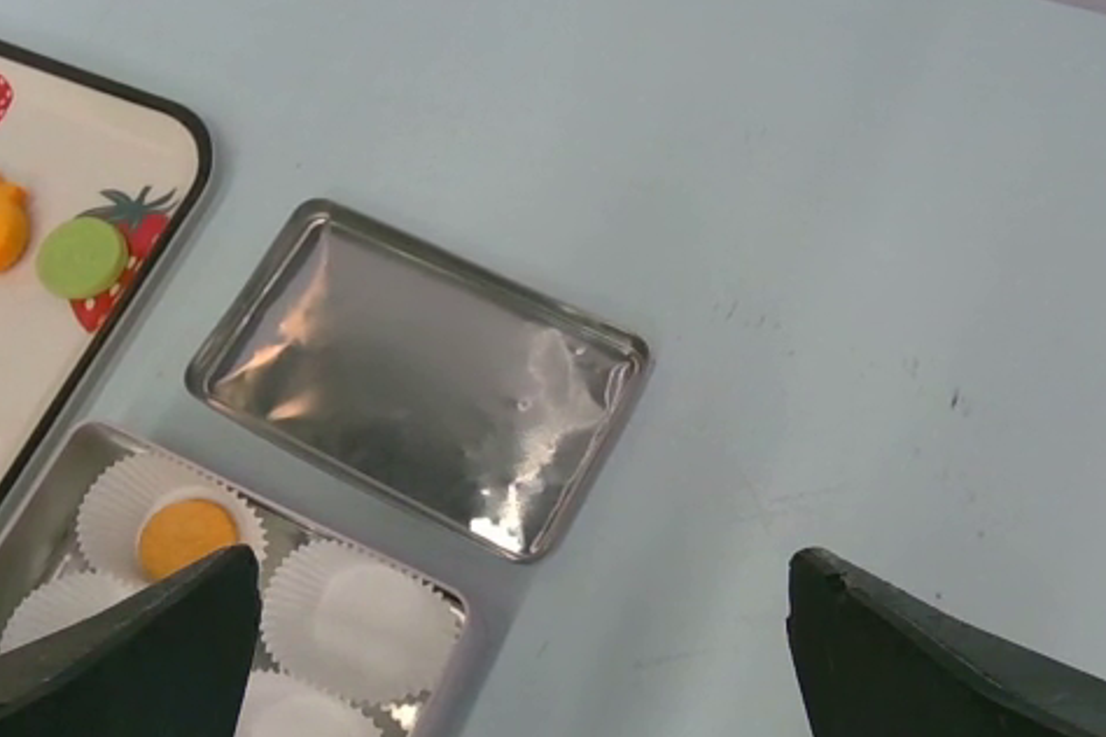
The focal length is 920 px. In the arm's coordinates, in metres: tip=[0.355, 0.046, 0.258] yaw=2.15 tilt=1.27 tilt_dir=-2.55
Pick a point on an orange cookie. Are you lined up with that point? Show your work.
Orange cookie: at (185, 532)
Going straight down, the gripper lands at: (562, 723)
Gap right in the image ≈ -0.163 m
Gap up in the image ≈ 0.081 m
Image right, in the arm's axes = (cos(yaw), sin(yaw)) = (cos(2.15), sin(2.15)) = (-0.547, 0.837)
Image up, in the arm's axes = (-sin(yaw), cos(yaw)) = (-0.837, -0.547)
Move = gap right * image right + gap up * image up = -0.163 * (-0.547, 0.837) + 0.081 * (-0.837, -0.547) = (0.021, -0.181) m
Target = tip + move = (0.355, 0.046) + (0.021, -0.181) = (0.376, -0.135) m
Distance to move = sqrt(0.021^2 + (-0.181)^2) = 0.182 m
Lined up (within 0.02 m)? 0.182 >= 0.02, so no
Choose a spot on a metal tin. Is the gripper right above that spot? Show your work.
Metal tin: at (460, 392)
Going straight down, the gripper lands at: (562, 723)
Gap right in the image ≈ -0.042 m
Gap up in the image ≈ 0.147 m
Image right, in the arm's axes = (cos(yaw), sin(yaw)) = (cos(2.15), sin(2.15)) = (-0.547, 0.837)
Image up, in the arm's axes = (-sin(yaw), cos(yaw)) = (-0.837, -0.547)
Move = gap right * image right + gap up * image up = -0.042 * (-0.547, 0.837) + 0.147 * (-0.837, -0.547) = (-0.100, -0.116) m
Target = tip + move = (0.355, 0.046) + (-0.100, -0.116) = (0.255, -0.070) m
Distance to move = sqrt((-0.100)^2 + (-0.116)^2) = 0.153 m
Lined up (within 0.02 m)? 0.153 >= 0.02, so no
